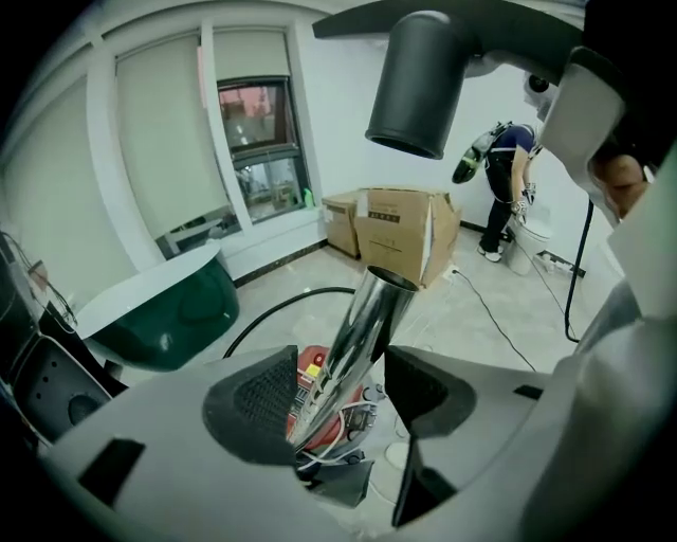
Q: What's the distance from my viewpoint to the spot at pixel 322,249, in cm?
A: 175 cm.
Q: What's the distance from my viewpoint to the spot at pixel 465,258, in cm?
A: 125 cm.
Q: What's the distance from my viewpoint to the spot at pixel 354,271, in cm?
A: 135 cm.
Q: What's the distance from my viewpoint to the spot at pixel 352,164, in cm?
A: 158 cm.
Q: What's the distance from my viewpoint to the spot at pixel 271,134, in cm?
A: 124 cm.
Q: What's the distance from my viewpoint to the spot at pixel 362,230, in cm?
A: 117 cm.
